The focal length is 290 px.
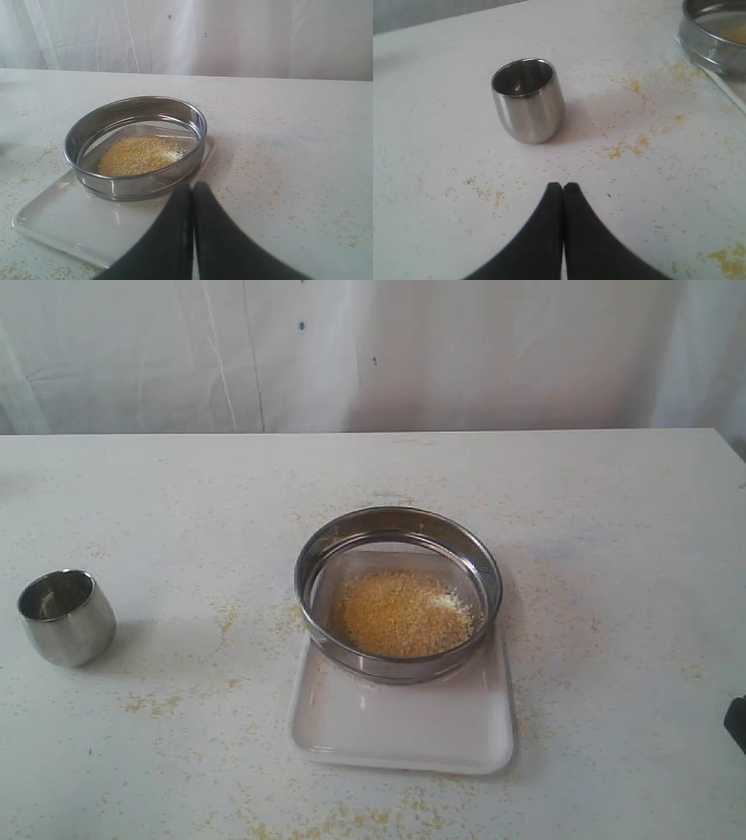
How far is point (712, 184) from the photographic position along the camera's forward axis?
25.6 cm

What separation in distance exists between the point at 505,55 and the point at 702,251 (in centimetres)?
39.9

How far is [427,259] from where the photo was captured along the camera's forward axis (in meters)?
0.25

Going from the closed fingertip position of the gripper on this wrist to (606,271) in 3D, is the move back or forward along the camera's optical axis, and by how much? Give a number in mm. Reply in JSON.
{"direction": "back", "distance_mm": 59}

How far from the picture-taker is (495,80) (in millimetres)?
299

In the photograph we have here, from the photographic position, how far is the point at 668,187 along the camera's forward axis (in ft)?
0.85

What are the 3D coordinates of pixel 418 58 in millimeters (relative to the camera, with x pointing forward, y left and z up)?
(539, 260, 128)

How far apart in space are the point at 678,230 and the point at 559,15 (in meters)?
0.47

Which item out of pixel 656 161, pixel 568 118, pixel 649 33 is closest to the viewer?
pixel 656 161

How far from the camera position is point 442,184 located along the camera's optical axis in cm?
30.6

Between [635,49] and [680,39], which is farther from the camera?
[635,49]

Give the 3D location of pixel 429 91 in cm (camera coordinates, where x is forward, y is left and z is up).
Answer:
(44.7, 19.9, 5.5)

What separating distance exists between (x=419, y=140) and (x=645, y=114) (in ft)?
0.92

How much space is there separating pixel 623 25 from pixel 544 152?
0.30 m

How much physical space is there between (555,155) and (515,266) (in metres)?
0.25

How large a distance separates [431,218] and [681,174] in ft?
0.79

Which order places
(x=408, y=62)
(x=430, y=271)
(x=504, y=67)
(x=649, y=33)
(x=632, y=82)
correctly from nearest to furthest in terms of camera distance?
(x=430, y=271), (x=504, y=67), (x=632, y=82), (x=649, y=33), (x=408, y=62)

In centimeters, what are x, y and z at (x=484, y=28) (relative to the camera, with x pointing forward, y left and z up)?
(59.0, 15.1, 20.1)

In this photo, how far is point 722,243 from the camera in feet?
0.72

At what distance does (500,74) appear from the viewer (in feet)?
1.01

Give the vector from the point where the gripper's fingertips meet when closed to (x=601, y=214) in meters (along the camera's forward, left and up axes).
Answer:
(0.132, -0.036, -0.044)

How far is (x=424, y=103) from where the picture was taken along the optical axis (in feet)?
1.40

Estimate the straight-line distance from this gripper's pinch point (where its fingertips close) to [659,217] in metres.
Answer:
0.15

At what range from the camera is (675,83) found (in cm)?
37.0

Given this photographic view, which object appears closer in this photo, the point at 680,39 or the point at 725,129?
the point at 725,129

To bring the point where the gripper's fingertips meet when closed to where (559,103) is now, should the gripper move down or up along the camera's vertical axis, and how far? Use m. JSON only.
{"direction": "up", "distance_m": 0.058}
